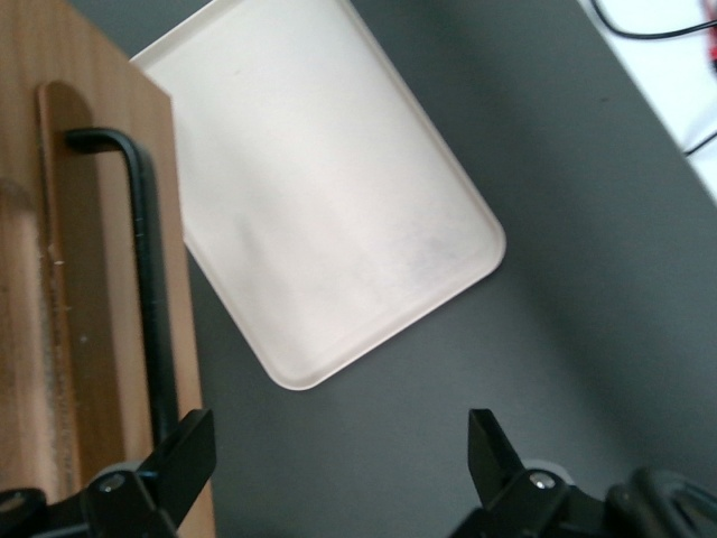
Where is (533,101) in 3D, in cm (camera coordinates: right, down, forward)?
(17.0, -16.9, 42.9)

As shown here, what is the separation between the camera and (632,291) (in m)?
0.424

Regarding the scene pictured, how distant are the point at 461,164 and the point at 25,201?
14.27 inches

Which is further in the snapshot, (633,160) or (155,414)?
(633,160)

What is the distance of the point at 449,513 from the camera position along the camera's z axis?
0.435 m

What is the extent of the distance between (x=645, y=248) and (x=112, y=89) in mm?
463

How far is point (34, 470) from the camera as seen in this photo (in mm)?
156

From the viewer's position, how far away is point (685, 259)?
0.422 m

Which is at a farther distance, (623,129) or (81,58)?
(623,129)

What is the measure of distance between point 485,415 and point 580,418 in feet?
1.183

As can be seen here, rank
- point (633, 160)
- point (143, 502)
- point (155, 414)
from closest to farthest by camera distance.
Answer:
point (143, 502) → point (155, 414) → point (633, 160)

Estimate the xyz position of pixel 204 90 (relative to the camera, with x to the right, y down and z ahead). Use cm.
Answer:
(-16.6, -18.8, 44.8)

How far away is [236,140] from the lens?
44.7 cm

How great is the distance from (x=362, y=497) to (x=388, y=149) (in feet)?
1.169

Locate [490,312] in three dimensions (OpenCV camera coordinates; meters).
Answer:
(0.127, 0.043, 0.433)

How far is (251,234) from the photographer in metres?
0.447

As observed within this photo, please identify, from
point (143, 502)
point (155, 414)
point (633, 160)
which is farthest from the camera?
point (633, 160)

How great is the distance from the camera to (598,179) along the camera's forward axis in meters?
0.426

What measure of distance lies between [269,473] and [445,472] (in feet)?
0.594

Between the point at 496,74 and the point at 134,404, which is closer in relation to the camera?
the point at 134,404

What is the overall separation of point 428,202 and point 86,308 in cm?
32.7

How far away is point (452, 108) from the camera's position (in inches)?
17.09

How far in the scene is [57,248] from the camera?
0.169 meters
